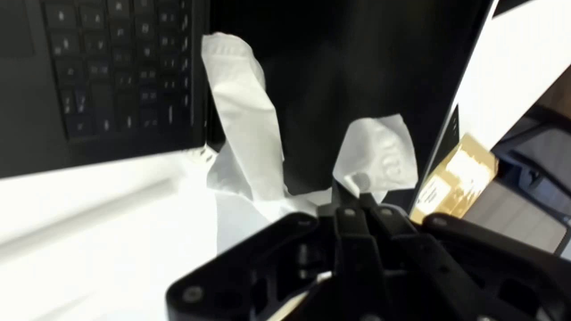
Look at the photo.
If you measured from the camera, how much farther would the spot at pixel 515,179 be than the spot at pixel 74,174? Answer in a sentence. The spot at pixel 515,179 sits 120.4 centimetres further back.
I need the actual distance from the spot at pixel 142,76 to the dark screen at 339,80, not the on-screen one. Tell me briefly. About 16.9 centimetres, straight-line.
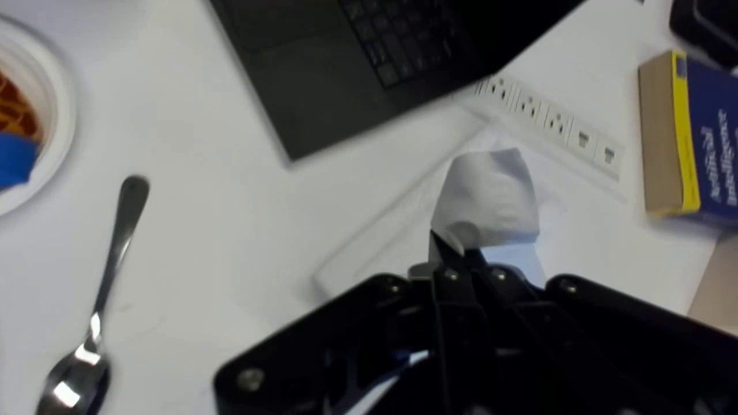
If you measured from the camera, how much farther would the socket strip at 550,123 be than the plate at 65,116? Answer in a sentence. The socket strip at 550,123 sits 16.3 centimetres further back.
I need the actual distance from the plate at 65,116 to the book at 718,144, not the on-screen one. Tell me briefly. About 64.2 centimetres, straight-line.
